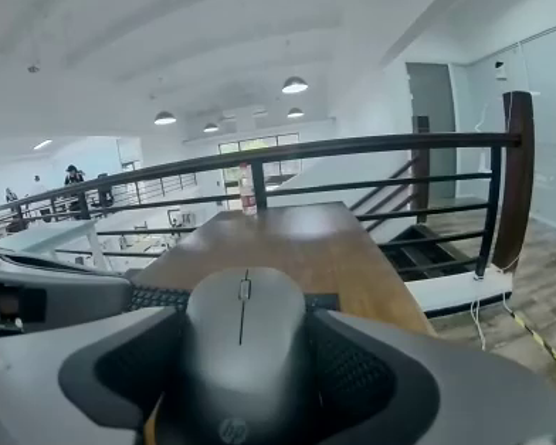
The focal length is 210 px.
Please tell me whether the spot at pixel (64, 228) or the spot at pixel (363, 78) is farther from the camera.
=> The spot at pixel (363, 78).
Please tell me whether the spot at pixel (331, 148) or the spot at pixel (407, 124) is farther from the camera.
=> The spot at pixel (407, 124).
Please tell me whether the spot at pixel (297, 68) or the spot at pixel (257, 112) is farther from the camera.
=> The spot at pixel (257, 112).
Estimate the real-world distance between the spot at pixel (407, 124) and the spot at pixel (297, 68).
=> 3.39 m.
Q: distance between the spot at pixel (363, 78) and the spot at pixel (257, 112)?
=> 3.96 m.
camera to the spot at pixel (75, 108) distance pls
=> 3.52 m.
